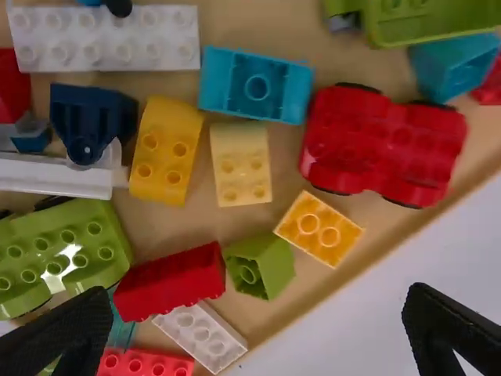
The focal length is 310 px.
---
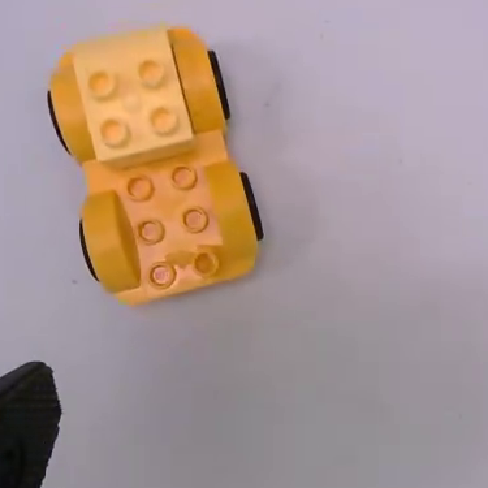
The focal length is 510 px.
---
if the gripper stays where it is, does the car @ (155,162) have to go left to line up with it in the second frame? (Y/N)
N
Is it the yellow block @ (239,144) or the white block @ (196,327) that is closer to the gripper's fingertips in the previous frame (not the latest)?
yellow block
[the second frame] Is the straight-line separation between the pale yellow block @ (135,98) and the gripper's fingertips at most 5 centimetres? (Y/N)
N
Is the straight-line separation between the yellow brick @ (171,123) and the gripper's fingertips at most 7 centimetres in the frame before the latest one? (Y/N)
N
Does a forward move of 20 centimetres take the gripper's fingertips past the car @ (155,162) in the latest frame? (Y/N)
Y
